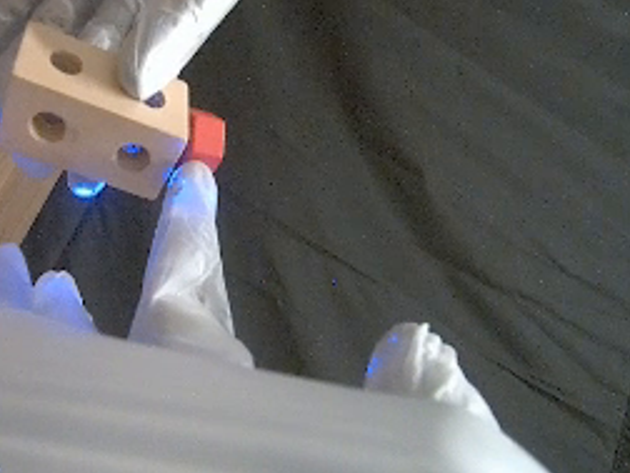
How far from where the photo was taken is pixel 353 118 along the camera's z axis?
2.854 feet

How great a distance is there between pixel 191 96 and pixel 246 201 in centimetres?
16.3

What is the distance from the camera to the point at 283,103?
834 mm

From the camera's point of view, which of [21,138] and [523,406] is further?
[523,406]

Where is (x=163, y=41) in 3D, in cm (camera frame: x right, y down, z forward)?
(-5.3, -6.4, 19.0)

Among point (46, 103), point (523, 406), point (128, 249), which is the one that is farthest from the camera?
point (523, 406)

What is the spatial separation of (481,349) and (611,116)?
42.0cm

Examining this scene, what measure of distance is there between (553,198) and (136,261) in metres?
0.614

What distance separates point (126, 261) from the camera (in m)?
0.684

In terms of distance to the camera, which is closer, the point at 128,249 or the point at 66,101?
the point at 66,101

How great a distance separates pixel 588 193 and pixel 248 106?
0.510 metres

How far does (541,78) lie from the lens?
1006 millimetres

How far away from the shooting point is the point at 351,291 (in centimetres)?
79.7

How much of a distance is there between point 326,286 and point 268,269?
0.080 m

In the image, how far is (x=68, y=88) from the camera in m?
0.171

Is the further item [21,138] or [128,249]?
[128,249]

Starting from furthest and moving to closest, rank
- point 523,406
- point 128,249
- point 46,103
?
1. point 523,406
2. point 128,249
3. point 46,103

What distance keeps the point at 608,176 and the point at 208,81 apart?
0.605 m

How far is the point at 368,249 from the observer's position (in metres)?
0.824

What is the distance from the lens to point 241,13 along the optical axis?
847 millimetres

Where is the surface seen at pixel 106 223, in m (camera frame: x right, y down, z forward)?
(-0.269, -0.015, 0.686)

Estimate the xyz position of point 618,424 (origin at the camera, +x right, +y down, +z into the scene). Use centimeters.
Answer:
(36.7, 22.5, 89.3)

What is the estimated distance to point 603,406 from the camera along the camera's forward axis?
891 mm
